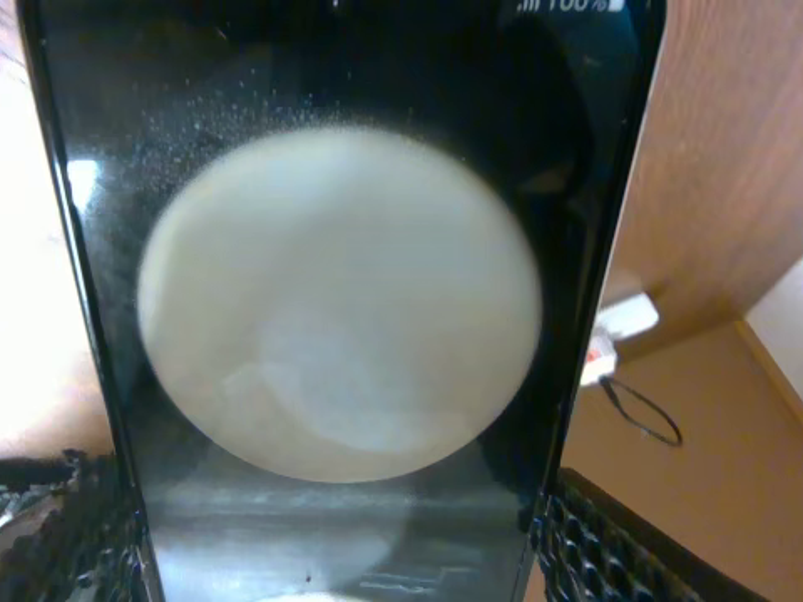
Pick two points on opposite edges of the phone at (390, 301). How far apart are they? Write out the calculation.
Real size ≈ 7.1 cm
Opposite edges: (82, 301), (598, 301)
Size in pixels = 598 - 82 = 516 px
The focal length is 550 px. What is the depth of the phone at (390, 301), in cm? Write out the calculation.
Depth = focal length * real size / size in pixels = 550 * 7.1 / 516 = 7.6 cm
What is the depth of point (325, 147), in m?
0.066
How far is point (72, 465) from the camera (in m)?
0.502
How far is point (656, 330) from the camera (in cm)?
74.5
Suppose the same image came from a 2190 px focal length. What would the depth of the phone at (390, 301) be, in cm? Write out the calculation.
Depth = focal length * real size / size in pixels = 2190 * 7.1 / 516 = 30.1 cm
